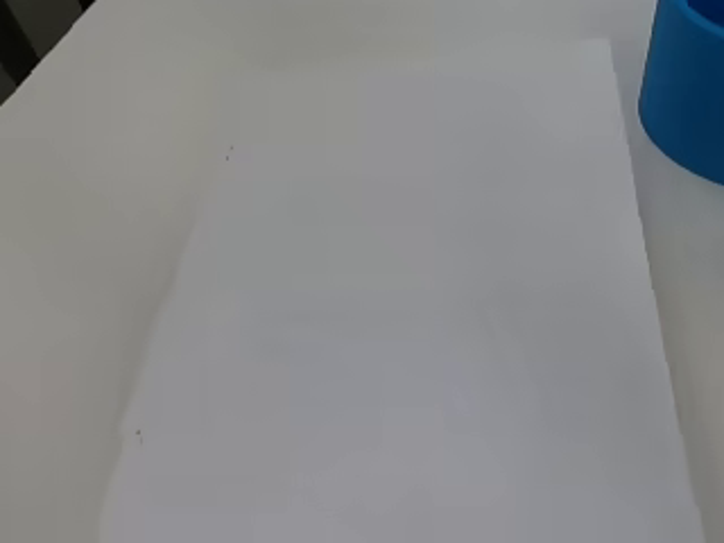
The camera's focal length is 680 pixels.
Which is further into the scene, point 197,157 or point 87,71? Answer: The farther one is point 87,71.
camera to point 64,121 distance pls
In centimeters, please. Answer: 59.2cm.
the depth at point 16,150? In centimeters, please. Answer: About 57.7cm.
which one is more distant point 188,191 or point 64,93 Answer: Point 64,93 is further away.
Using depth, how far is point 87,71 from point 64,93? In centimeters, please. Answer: Estimated: 3.3cm.
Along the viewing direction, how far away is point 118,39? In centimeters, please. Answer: That's 65.6cm.
